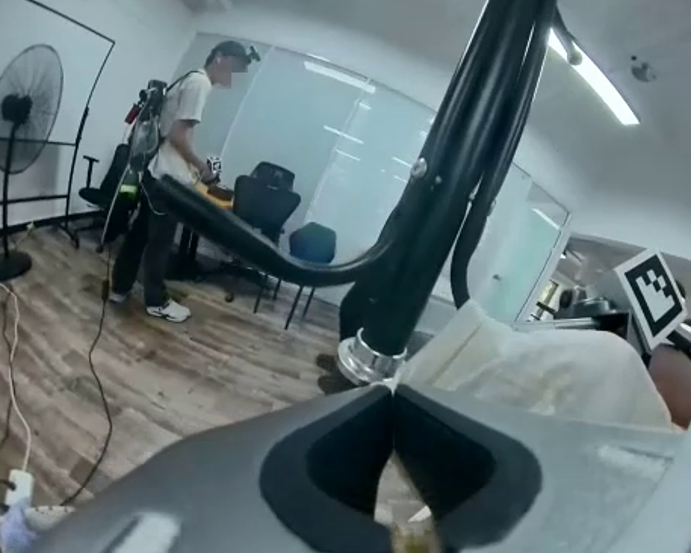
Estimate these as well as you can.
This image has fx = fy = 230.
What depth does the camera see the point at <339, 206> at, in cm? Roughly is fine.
Depth: 228 centimeters.
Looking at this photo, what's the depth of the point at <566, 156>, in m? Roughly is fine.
It's about 1.82 meters away.
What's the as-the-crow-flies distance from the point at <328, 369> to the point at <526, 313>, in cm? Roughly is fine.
Just about 280 centimeters.
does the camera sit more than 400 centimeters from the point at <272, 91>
No
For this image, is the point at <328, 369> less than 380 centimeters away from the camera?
Yes
